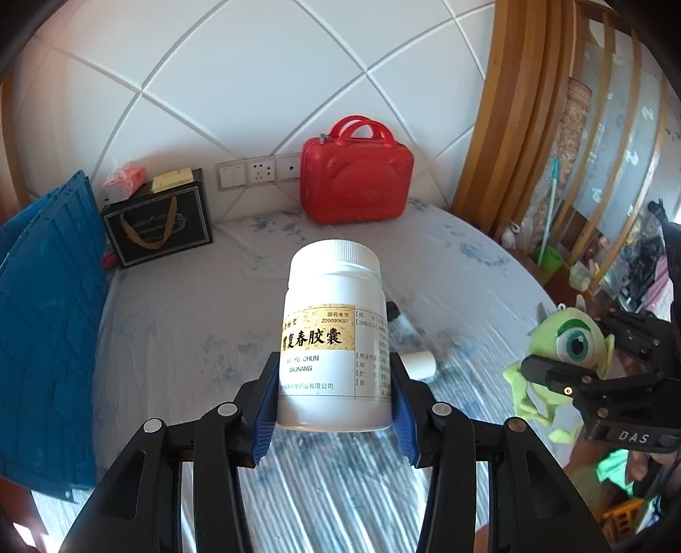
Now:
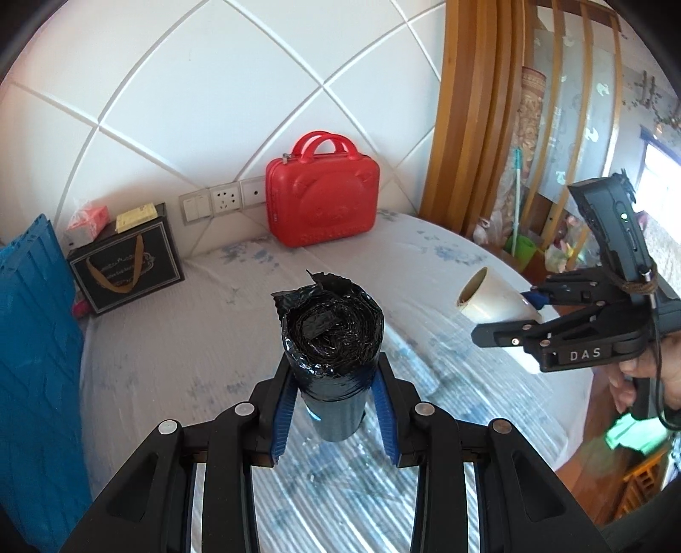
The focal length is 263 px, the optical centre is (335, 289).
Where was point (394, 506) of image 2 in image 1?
[371, 483]
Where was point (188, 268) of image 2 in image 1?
[218, 232]
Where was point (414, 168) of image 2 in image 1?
[450, 163]
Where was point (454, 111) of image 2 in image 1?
[495, 112]
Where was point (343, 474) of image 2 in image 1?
[330, 443]
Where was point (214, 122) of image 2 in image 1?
[256, 97]
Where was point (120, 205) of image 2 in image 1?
[158, 167]
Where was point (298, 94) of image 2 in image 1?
[340, 78]
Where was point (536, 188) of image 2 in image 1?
[571, 201]
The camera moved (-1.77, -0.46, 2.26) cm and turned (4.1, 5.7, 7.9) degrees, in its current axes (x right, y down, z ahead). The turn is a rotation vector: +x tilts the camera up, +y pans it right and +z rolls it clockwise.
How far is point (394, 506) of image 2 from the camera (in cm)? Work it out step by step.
Same point in image 1: (371, 483)
Lens distortion: too large to triangulate
Depth by eye ≈ 25.7 cm
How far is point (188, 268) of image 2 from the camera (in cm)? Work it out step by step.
Same point in image 1: (218, 232)
Lens distortion: too large to triangulate
Depth by eye ≈ 62.1 cm
